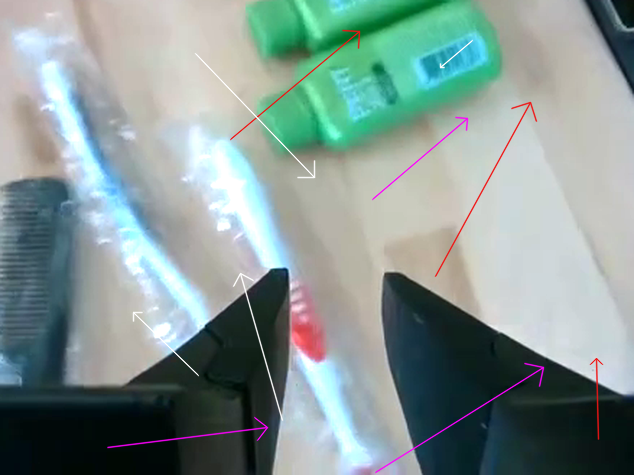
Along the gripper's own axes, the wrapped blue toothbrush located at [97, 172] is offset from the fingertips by 3.8 inches left, 0.2 inches up and 3.9 inches forward.
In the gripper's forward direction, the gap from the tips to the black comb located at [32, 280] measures 2.8 inches.
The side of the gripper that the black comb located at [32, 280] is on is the left.
